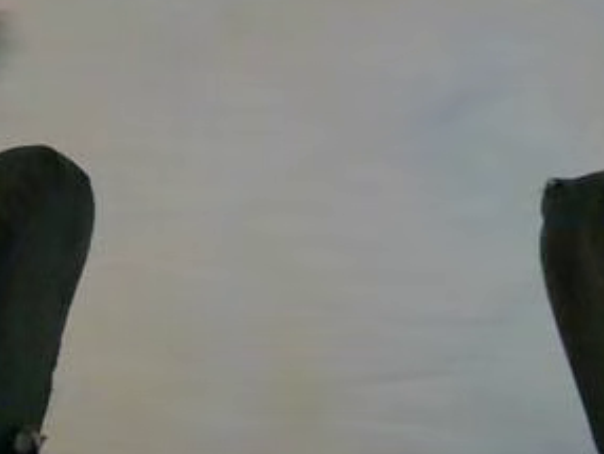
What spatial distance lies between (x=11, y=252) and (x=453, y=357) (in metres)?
0.26

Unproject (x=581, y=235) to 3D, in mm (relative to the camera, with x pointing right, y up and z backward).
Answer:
(30, -1, -95)

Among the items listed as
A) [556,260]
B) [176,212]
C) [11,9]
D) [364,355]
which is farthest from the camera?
[11,9]

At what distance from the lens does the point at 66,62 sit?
0.46 metres

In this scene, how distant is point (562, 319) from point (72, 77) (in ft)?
1.29

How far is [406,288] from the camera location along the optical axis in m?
0.34

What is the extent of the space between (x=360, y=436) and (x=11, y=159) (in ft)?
0.79

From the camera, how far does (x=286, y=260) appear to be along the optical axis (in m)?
0.35

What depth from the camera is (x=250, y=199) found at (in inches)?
14.87

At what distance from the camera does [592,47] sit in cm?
43.1

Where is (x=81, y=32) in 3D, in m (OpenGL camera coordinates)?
(-0.127, 0.112, -0.483)

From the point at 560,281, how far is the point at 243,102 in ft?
1.10

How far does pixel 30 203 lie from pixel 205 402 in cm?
24.8

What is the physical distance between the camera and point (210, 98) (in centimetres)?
43.0

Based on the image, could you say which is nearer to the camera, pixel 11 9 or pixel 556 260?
pixel 556 260

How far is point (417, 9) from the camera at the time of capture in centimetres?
47.0

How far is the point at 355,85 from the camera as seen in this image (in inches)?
16.80

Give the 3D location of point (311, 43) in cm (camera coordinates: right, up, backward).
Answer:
(0.5, 9.8, -45.6)

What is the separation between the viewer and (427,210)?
364 mm

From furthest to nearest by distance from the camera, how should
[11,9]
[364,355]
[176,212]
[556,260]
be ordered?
[11,9] > [176,212] > [364,355] > [556,260]

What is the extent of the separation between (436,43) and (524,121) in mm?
75
